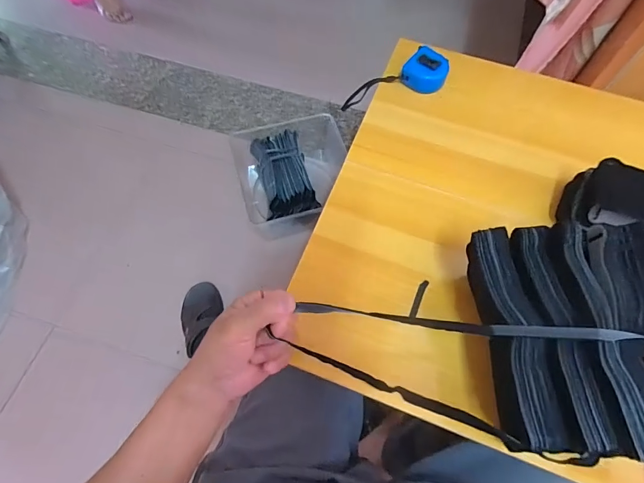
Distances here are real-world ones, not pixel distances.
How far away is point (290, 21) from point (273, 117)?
1.850 ft

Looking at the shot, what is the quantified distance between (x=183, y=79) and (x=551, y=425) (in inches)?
54.61

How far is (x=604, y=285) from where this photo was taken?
333 millimetres

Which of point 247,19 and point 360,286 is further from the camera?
point 247,19

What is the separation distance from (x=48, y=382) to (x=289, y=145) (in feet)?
2.818

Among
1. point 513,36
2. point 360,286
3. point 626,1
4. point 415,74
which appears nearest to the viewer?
point 360,286

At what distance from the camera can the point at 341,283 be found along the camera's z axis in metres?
0.473

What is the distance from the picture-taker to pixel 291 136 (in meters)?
1.021

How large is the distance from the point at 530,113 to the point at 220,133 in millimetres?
920

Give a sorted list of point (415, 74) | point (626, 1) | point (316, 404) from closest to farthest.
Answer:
1. point (316, 404)
2. point (415, 74)
3. point (626, 1)

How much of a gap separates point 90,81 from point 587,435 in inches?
62.19

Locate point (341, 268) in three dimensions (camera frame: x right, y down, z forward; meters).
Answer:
(0.026, 0.035, 0.480)

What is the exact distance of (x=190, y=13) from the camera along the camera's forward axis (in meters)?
1.529

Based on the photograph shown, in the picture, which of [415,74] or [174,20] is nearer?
[415,74]

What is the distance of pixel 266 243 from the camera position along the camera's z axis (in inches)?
39.76

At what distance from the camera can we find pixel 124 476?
0.302 metres

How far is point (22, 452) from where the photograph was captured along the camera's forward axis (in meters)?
0.874

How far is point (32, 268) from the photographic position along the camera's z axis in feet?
3.441

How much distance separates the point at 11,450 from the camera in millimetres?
864

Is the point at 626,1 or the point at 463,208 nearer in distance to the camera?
the point at 463,208

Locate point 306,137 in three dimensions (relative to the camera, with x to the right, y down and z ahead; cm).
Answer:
(-4.9, -33.5, 120.1)

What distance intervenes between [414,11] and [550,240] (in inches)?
59.37

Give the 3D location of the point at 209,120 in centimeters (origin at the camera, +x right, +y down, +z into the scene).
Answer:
(-37.1, -39.9, 122.6)
